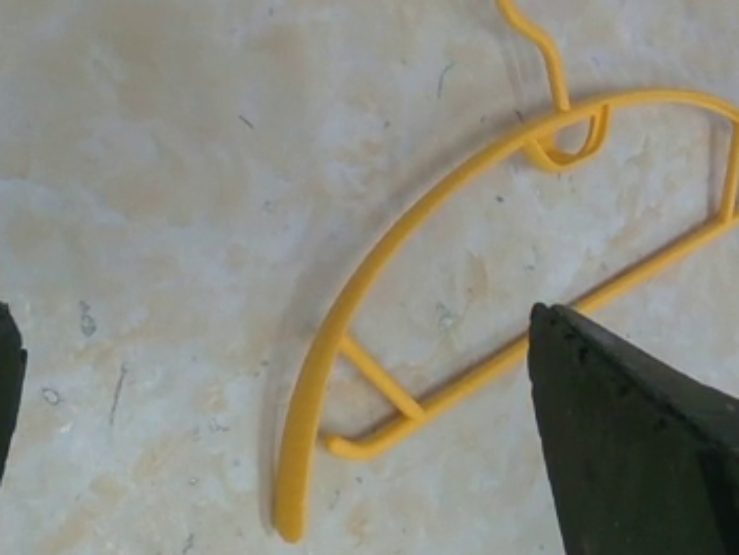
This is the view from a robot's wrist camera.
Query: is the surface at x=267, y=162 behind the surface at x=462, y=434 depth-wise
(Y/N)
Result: N.
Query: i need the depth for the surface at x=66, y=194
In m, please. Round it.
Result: 0.27m.
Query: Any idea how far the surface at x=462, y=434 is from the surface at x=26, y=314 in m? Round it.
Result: 0.19m.
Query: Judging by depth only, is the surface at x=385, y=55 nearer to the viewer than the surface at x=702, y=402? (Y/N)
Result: N.
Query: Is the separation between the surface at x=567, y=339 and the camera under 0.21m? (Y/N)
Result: Y.
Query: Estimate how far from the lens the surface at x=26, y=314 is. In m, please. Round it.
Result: 0.26m.
